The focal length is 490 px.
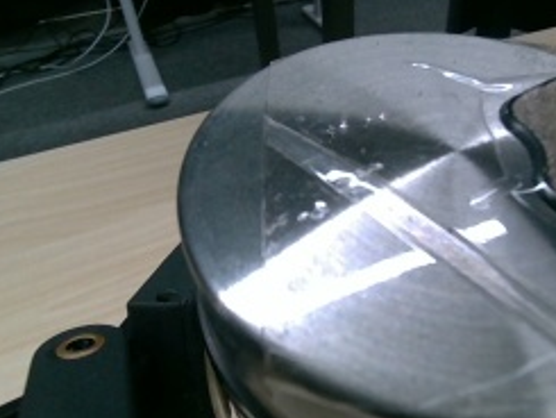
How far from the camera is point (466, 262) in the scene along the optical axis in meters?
0.064

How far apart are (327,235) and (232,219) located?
0.014 meters

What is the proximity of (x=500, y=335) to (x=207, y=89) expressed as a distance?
1.802m

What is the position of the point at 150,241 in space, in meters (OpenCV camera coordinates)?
(-0.089, 0.024, 0.372)

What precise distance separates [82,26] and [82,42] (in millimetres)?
71

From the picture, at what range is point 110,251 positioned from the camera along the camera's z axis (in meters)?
0.368

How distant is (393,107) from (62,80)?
207.6 centimetres

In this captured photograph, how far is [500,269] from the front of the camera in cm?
6.3

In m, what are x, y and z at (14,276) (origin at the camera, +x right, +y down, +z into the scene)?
(-0.172, 0.045, 0.357)

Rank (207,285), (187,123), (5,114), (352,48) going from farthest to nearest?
(5,114) → (187,123) → (352,48) → (207,285)

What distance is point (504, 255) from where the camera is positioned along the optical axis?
0.064 m

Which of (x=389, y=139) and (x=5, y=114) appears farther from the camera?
(x=5, y=114)

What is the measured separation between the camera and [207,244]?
0.072m

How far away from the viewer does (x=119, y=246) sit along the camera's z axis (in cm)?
37.0

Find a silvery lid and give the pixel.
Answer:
(464, 232)

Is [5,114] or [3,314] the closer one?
[3,314]

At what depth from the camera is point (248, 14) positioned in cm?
225.4

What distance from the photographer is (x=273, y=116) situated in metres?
0.089
